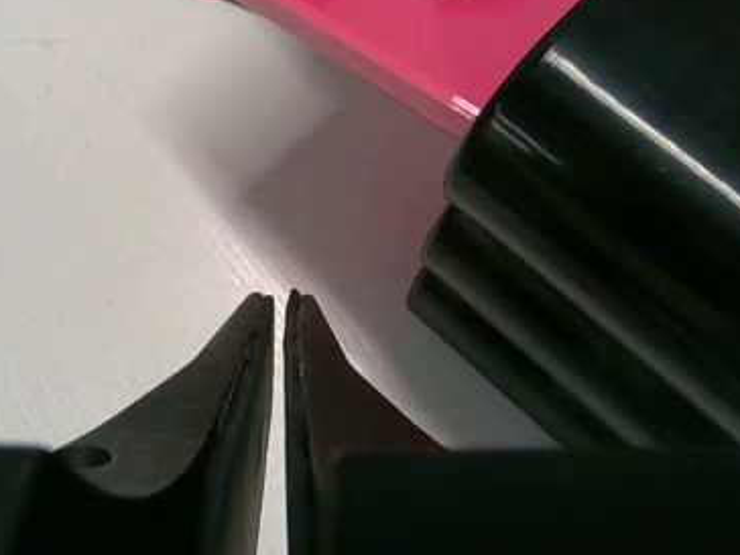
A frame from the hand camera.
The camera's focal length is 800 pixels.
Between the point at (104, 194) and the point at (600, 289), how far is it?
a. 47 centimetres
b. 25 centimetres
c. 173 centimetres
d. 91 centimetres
b

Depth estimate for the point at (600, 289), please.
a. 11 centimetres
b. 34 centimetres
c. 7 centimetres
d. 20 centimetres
d

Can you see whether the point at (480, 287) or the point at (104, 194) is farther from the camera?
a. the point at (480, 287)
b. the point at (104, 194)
b

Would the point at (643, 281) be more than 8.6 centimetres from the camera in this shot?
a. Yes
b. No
a

